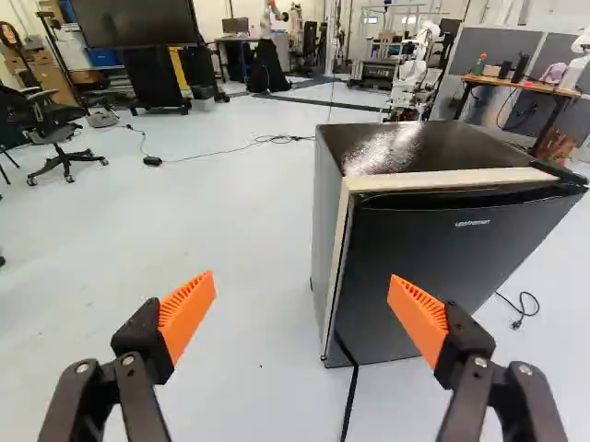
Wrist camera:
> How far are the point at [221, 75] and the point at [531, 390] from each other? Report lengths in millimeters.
~7440 millimeters
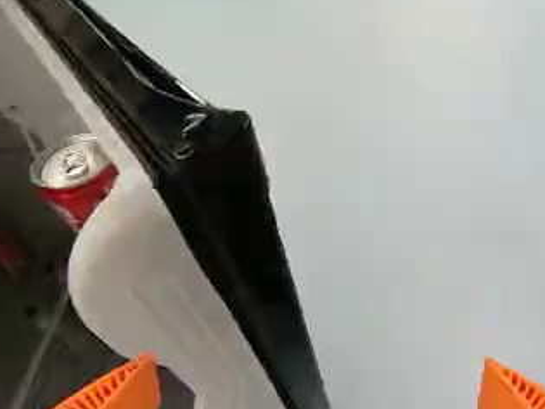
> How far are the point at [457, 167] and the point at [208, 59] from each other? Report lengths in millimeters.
~1269 millimeters
